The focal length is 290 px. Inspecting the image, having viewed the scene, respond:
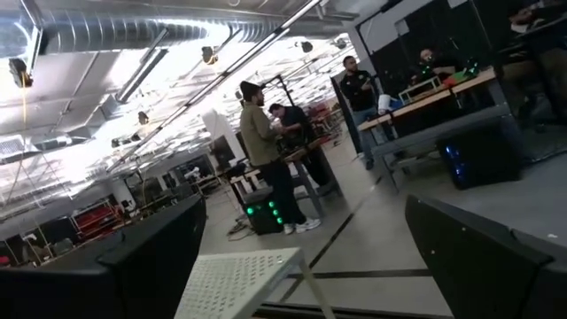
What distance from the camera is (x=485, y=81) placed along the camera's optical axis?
84.22 inches

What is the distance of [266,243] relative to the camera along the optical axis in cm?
317.5

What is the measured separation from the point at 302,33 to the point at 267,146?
231.5cm

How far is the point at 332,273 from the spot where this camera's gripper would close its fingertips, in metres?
2.108

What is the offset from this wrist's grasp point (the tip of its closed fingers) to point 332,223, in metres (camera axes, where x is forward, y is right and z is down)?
(2.751, 0.490, 0.632)

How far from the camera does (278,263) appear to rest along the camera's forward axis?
323 mm

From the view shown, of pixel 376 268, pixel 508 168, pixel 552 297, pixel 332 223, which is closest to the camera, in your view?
pixel 552 297

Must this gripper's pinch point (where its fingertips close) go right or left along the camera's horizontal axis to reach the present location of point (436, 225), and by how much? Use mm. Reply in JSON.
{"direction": "right", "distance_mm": 38}

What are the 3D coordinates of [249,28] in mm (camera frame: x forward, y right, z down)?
(3530, -405, -1592)

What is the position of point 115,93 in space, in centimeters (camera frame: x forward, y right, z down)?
(398.1, -232.1, -90.2)

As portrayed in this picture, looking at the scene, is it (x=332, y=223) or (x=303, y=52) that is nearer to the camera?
(x=332, y=223)

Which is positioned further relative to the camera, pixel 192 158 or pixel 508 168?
pixel 192 158

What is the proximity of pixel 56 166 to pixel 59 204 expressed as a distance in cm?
54.6

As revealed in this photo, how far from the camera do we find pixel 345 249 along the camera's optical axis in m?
2.263

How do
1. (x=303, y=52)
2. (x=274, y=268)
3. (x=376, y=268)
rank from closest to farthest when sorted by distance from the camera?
(x=274, y=268), (x=376, y=268), (x=303, y=52)

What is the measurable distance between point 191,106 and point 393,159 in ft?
10.527

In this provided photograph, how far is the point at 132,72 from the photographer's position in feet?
12.518

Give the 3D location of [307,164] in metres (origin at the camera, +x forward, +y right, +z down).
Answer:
(3.647, 0.322, 0.077)

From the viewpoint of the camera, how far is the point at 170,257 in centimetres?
8.0

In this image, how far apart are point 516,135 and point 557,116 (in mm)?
636

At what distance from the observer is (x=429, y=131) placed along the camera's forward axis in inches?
95.74

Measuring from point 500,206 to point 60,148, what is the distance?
5.160 metres

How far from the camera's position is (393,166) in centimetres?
328.7

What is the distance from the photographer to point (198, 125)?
473.1cm

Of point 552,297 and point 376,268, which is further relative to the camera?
point 376,268

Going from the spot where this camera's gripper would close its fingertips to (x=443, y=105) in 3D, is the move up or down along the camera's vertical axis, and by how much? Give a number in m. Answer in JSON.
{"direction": "up", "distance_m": 0.481}

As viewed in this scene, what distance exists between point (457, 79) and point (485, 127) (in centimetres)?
44.4
